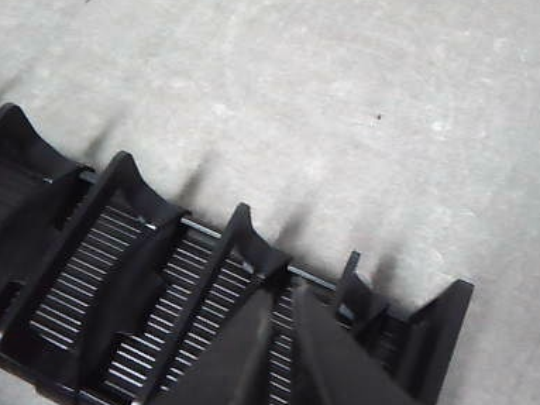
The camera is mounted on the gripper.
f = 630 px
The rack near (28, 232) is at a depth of 0.35 m.
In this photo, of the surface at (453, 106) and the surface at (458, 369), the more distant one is the surface at (453, 106).
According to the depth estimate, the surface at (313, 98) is 0.42 m from the camera.
